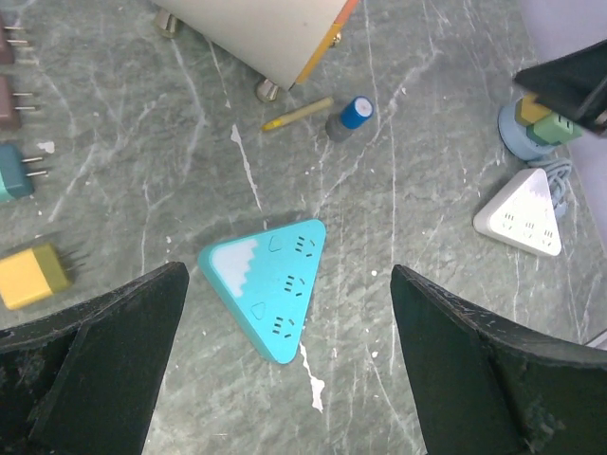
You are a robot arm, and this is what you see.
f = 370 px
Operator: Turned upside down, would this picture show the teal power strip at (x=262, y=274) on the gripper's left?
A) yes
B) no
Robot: B
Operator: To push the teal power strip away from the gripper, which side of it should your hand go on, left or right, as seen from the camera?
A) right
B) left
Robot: A
